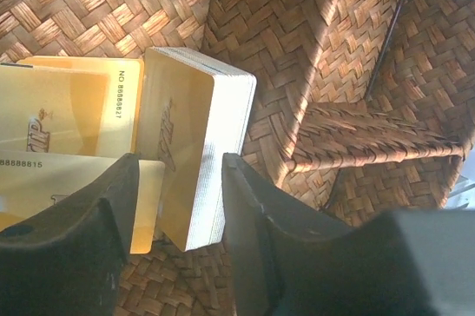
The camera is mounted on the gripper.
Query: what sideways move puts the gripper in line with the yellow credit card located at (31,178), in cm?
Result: 5.8 to the left
